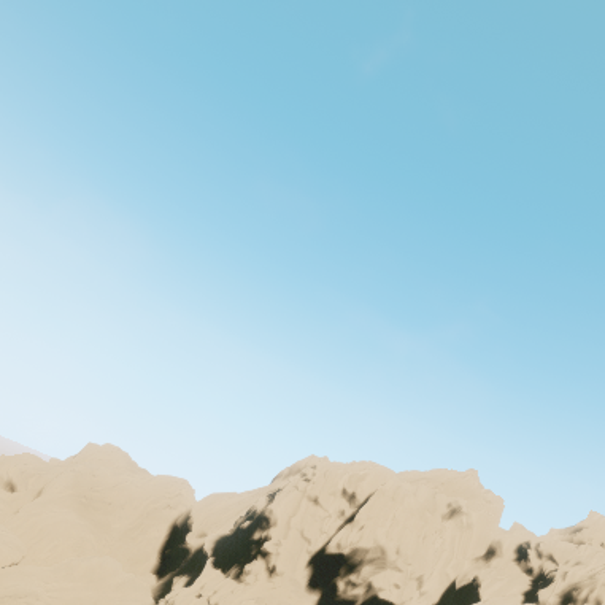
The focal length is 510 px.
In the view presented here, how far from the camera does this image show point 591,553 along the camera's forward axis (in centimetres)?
5369

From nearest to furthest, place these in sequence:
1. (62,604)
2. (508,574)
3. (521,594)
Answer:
(521,594), (508,574), (62,604)

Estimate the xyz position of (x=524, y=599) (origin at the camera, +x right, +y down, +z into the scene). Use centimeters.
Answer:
(2397, 3245, 4881)

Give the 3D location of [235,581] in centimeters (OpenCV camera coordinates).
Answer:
(-758, 3286, 5444)

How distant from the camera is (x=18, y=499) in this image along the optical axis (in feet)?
254

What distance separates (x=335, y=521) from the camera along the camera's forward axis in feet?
184

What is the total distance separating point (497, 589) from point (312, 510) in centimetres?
2262

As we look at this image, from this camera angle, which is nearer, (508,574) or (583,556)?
(583,556)

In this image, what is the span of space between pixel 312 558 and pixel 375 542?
25.8ft

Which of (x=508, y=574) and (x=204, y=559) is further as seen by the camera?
(x=204, y=559)

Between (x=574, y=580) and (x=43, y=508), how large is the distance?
70217mm

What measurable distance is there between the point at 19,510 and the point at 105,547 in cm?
1323

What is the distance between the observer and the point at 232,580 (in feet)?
180

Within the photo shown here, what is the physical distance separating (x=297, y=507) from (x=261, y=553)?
21.6 ft

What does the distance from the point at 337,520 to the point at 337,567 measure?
526 centimetres

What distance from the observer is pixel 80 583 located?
2437 inches

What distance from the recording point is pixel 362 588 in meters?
54.2

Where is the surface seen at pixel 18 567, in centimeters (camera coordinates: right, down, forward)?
(-3519, 3387, 6066)

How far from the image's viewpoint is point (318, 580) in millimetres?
54639

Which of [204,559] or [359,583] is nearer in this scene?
[359,583]

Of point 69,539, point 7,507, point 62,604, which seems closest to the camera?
point 62,604

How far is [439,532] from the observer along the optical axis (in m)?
58.9

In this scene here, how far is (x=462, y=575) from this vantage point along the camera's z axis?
59674mm
